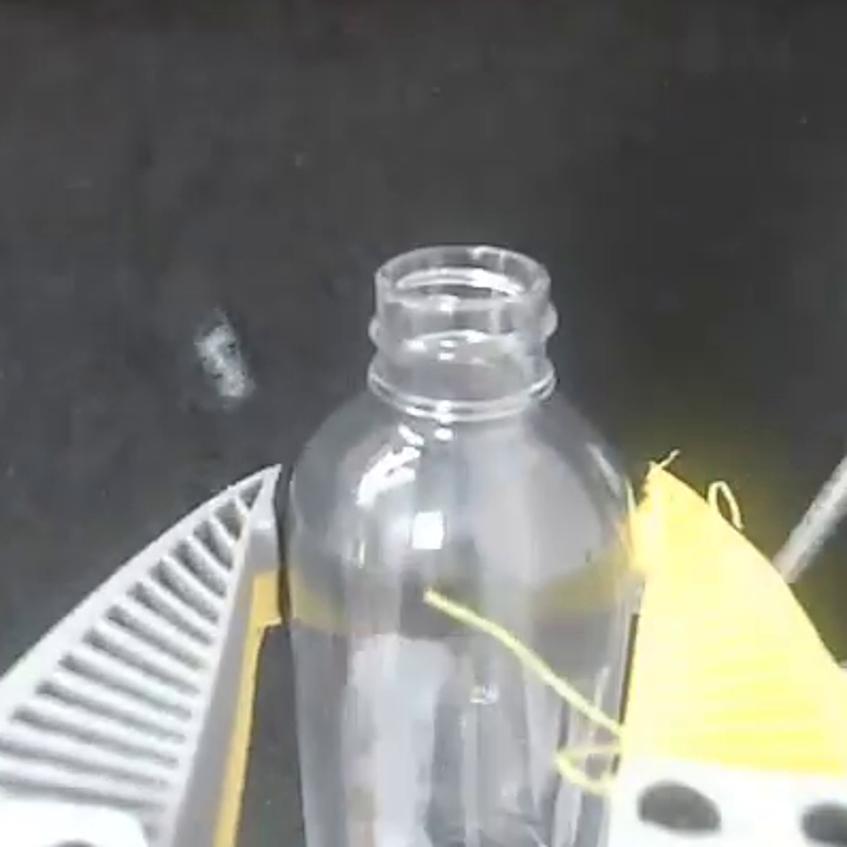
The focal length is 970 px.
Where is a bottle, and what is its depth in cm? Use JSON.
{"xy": [456, 479], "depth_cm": 11.1}
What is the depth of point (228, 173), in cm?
17.3
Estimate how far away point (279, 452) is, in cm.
17.8
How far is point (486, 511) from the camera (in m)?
0.110
